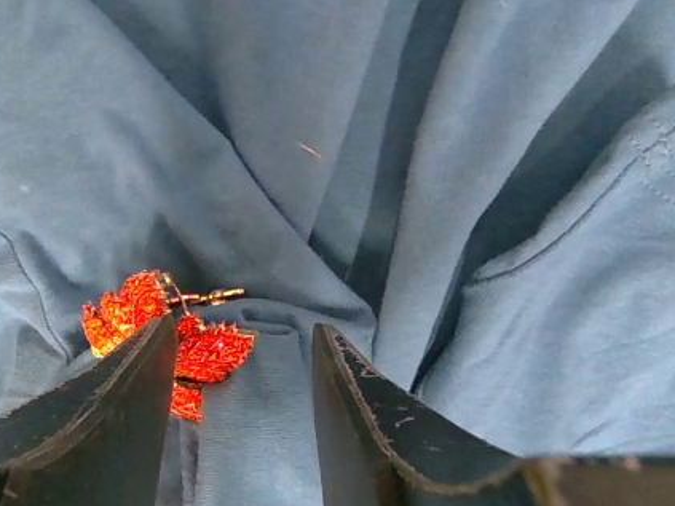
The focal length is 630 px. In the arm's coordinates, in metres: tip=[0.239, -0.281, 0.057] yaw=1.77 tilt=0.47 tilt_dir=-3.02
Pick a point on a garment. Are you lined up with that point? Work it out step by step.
Garment: at (327, 93)
Spot straight below the gripper: (243, 297)
Offset right in the picture ≈ 0.022 m
Offset up in the picture ≈ 0.052 m
Picture right, in the arm's axes = (cos(yaw), sin(yaw)) = (cos(1.77), sin(1.77)) = (-0.198, 0.980)
Picture up, in the arm's axes = (-sin(yaw), cos(yaw)) = (-0.980, -0.198)
Move = offset right * picture right + offset up * picture up = 0.022 * (-0.198, 0.980) + 0.052 * (-0.980, -0.198) = (-0.055, 0.011) m
Goal = tip + move = (0.239, -0.281) + (-0.055, 0.011) = (0.184, -0.270) m
Length of the move = sqrt((-0.055)^2 + 0.011^2) = 0.056 m
Lined up (within 0.02 m)? 0.056 >= 0.02, so no
